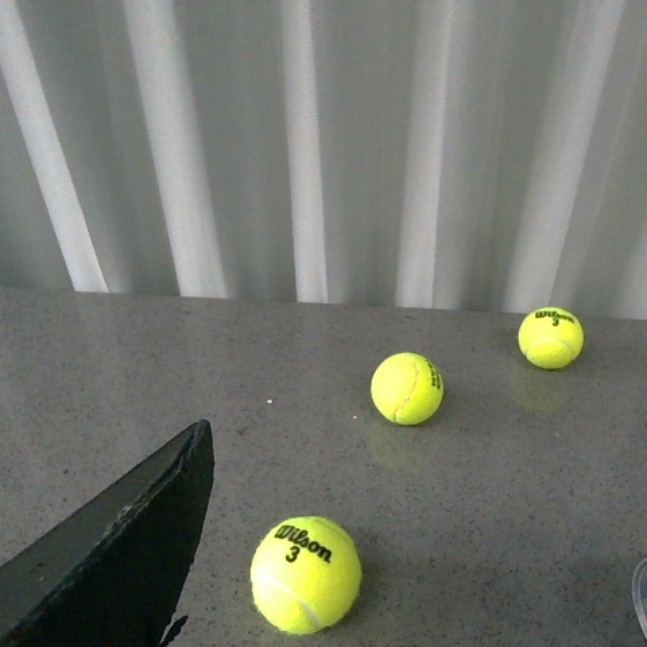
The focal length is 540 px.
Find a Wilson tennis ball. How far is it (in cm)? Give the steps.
Position in the image: (549, 333)
Edges: (518, 338), (582, 338)
Size in pixels = 582 - 518 = 64 px
True size ~ 6.8 cm
Distance from the camera = focal length * true size / size in pixels = 540 * 6.8 / 64 = 57.4 cm
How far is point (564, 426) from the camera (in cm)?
52.4
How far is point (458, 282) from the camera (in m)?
0.703
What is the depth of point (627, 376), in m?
0.606
